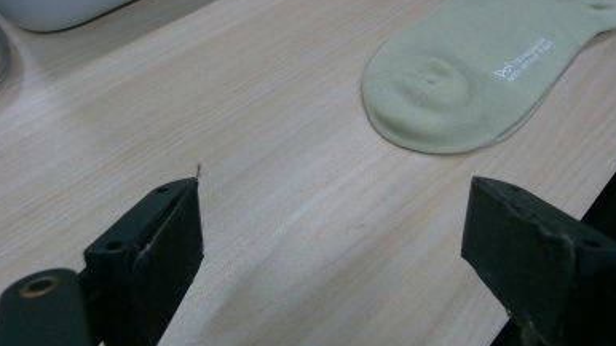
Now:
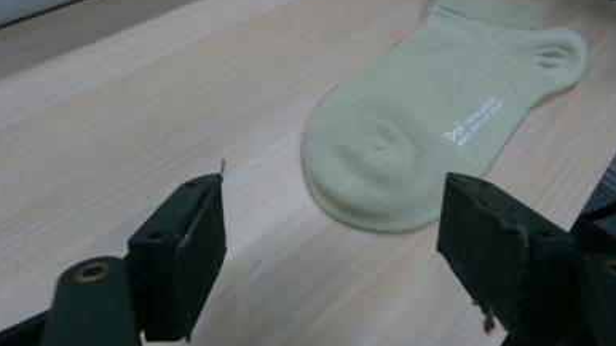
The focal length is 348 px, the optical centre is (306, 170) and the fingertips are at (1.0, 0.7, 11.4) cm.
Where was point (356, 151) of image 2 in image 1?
[411, 85]
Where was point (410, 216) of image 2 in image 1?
[466, 139]
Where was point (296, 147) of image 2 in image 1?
[356, 89]
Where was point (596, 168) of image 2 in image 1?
out of view
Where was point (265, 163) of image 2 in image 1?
[330, 104]
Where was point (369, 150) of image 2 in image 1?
[424, 84]
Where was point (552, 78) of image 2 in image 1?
[606, 18]
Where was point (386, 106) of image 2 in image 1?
[437, 49]
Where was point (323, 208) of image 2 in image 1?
[383, 136]
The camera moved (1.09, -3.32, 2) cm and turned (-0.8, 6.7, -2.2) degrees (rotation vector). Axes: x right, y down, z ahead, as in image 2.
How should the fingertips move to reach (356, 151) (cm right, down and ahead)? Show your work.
Same point in image 1: (411, 85)
Lens distortion: small
With the camera's turn undone = (411, 85) rotated by (0.8, -6.7, 2.2) degrees = (371, 86)
Shift in y = 86 - 151 = -65 px
Pixels from centre = 86 - 170 = -84 px
Depth = (focal length * move down - pixels from centre * move ahead) / shift = (348 * (-3.32) - (-84) * 2) / (-65) = (-1155.36 - (-168)) / (-65) = -987.36 / (-65) = 15.2 cm
Right of the camera = (x - centre x) * depth / focal length = (356 - 306) * 15.2 / 348 = 2.2 cm
Down from the camera = (y - centre y) * depth / focal length = (151 - 170) * 15.2 / 348 = -0.8 cm
From the fingertips = (right, down, depth) - fingertips = (2.2, -0.8, 15.2) - (1.0, 0.7, 11.4) = (1.2, -1.5, 3.8) cm
Would the fingertips close on that exact spot? no
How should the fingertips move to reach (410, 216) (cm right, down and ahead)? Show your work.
Same point in image 1: (466, 139)
Lens distortion: small
With the camera's turn undone = (466, 139) rotated by (0.8, -6.7, 2.2) degrees = (420, 141)
Shift in y = 141 - 216 = -75 px
Pixels from centre = 141 - 170 = -29 px
Depth = (focal length * move down - pixels from centre * move ahead) / shift = (348 * (-3.32) - (-29) * 2) / (-75) = (-1155.36 - (-58)) / (-75) = -1097.36 / (-75) = 14.6 cm
Right of the camera = (x - centre x) * depth / focal length = (410 - 306) * 14.6 / 348 = 4.4 cm
Down from the camera = (y - centre y) * depth / focal length = (216 - 170) * 14.6 / 348 = 1.9 cm
From the fingertips = (right, down, depth) - fingertips = (4.4, 1.9, 14.6) - (1.0, 0.7, 11.4) = (3.4, 1.2, 3.2) cm
Would the fingertips close on that exact spot? no
